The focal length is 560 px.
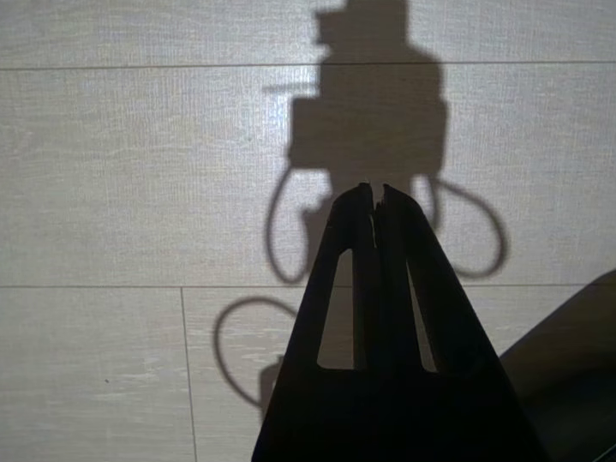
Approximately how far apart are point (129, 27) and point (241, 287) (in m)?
0.24

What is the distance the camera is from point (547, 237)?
0.49m

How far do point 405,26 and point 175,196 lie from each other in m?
0.25

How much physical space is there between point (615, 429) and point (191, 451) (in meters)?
0.40

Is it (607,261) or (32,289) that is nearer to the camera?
(607,261)

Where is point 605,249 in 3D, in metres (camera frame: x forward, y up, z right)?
(0.493, -0.016, 0.269)

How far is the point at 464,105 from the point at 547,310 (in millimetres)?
206

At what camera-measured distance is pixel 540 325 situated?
514 millimetres

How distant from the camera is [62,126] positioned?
491 mm

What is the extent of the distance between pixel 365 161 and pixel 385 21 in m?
0.12

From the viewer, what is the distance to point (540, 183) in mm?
482

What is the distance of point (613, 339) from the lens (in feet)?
1.68

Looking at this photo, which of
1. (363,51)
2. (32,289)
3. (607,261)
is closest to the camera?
(363,51)

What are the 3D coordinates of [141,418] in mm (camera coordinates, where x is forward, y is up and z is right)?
(564, -189, -167)

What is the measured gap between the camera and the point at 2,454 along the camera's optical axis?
58.8 cm

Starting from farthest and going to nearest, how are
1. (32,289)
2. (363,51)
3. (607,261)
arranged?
(32,289), (607,261), (363,51)

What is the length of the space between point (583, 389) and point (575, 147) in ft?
0.74

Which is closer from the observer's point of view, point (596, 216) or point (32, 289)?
point (596, 216)

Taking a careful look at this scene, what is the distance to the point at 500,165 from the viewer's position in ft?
1.57

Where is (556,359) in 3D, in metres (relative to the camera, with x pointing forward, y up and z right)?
(0.521, -0.123, 0.237)

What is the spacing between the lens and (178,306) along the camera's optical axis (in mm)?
528

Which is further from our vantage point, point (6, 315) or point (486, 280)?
point (6, 315)

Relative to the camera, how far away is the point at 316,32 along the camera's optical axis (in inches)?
18.12
